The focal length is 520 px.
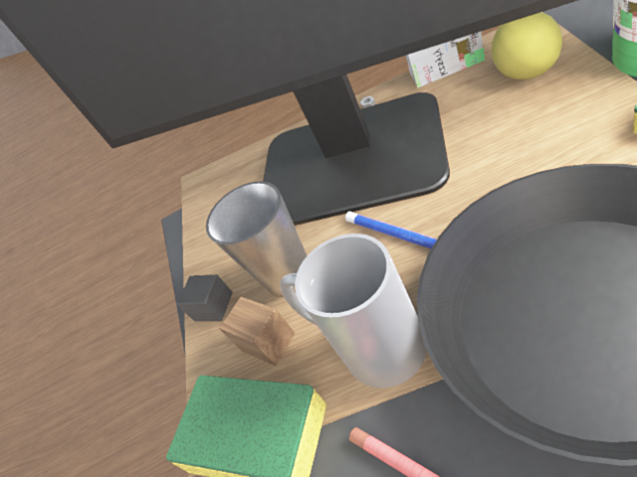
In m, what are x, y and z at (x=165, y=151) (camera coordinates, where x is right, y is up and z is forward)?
(-0.680, 0.388, 2.336)

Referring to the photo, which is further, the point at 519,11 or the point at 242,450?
the point at 519,11

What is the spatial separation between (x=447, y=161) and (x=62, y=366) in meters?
1.58

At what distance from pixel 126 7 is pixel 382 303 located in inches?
14.26

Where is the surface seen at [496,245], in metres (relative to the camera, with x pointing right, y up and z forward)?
(0.155, -0.006, 0.457)

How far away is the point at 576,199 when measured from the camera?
1.444ft

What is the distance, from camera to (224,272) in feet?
1.89

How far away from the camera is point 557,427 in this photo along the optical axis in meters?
0.35

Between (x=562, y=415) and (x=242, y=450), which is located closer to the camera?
(x=562, y=415)

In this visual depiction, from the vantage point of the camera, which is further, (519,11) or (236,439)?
(519,11)

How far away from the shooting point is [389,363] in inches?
15.46

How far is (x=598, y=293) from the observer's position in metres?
0.40

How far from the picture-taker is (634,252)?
16.14 inches

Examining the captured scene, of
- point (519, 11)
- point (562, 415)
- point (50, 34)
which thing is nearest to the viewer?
point (562, 415)

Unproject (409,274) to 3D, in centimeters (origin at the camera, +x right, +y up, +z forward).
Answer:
(8.4, -3.3, 48.2)

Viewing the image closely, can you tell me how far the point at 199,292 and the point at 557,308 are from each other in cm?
32.3

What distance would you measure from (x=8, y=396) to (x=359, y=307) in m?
1.77

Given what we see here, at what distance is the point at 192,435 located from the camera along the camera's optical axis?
41.8 cm

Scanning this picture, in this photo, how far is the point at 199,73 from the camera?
53.1cm

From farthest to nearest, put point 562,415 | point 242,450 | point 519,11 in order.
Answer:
point 519,11 > point 242,450 > point 562,415

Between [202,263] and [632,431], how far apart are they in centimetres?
43.5

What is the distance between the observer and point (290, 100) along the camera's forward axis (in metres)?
2.22

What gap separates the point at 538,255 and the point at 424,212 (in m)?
0.12
